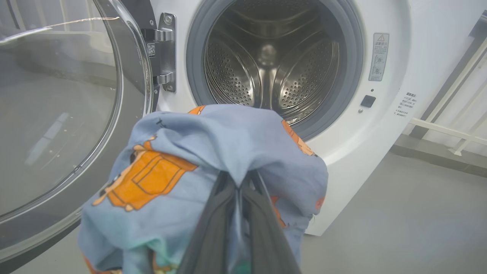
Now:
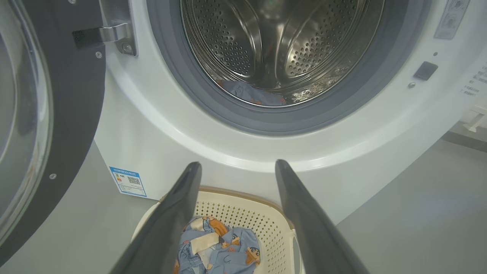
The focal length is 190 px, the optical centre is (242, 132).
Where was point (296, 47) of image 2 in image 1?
[287, 85]
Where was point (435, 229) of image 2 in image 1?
[422, 243]
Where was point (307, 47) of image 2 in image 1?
[296, 85]
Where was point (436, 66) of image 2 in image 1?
[374, 97]
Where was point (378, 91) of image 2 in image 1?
[338, 116]
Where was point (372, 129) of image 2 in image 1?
[339, 143]
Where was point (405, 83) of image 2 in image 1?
[355, 109]
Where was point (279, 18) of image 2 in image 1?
[273, 64]
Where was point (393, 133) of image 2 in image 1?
[354, 146]
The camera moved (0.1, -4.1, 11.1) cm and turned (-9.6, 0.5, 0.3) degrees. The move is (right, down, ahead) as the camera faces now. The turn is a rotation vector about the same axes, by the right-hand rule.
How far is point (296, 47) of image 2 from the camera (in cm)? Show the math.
In image 1: (287, 85)
Lens distortion: small
With the camera's turn undone = (287, 85) rotated by (9.6, -0.5, -0.3) degrees = (287, 49)
Parallax in x = 287 - 296 = -9 px, too small to triangulate
Estimated depth ≈ 52.5 cm
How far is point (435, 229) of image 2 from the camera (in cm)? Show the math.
In image 1: (422, 243)
Lens distortion: too large to triangulate
Estimated depth ≈ 59.4 cm
